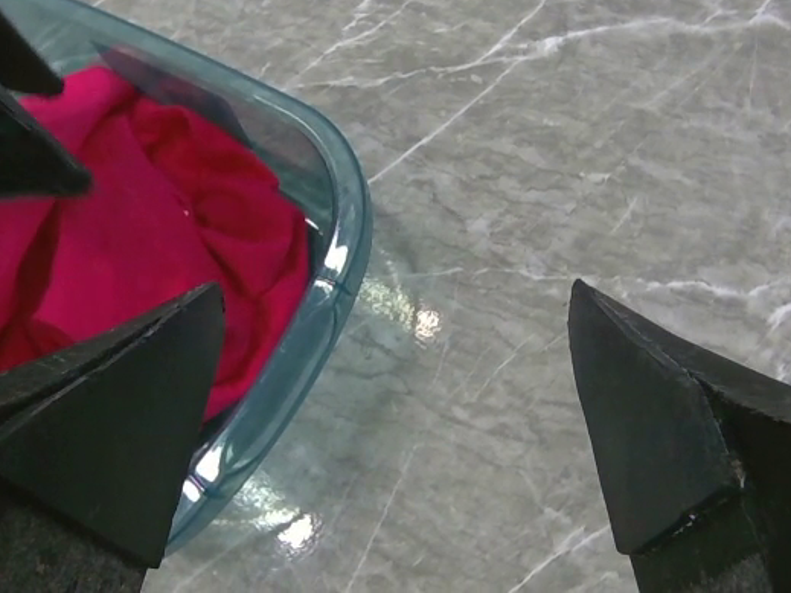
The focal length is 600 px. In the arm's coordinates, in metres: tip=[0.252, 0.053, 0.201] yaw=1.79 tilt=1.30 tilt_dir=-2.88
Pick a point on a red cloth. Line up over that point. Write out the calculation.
Red cloth: pixel (183, 211)
Where the gripper would land: (466, 402)
Gap right in the picture ≈ -0.156 m
Gap up in the picture ≈ 0.103 m
Picture right, in the arm's axes = (cos(yaw), sin(yaw)) = (cos(1.79), sin(1.79)) = (-0.217, 0.976)
Picture up, in the arm's axes = (-sin(yaw), cos(yaw)) = (-0.976, -0.217)
Move = gap right · picture right + gap up · picture up = -0.156 · (-0.217, 0.976) + 0.103 · (-0.976, -0.217) = (-0.067, -0.175) m
New position = tip + move = (0.252, 0.053) + (-0.067, -0.175) = (0.185, -0.122) m
Distance to move = √((-0.067)² + (-0.175)²) = 0.187 m
Lined up already (within 0.02 m)? 0.187 ≥ 0.02, so no
